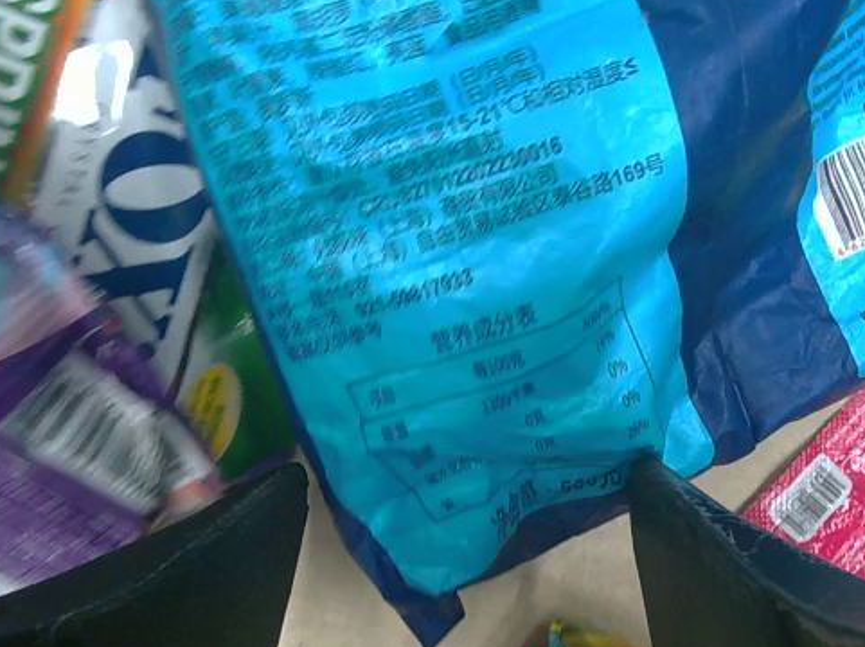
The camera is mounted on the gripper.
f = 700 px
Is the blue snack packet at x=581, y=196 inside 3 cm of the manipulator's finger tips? no
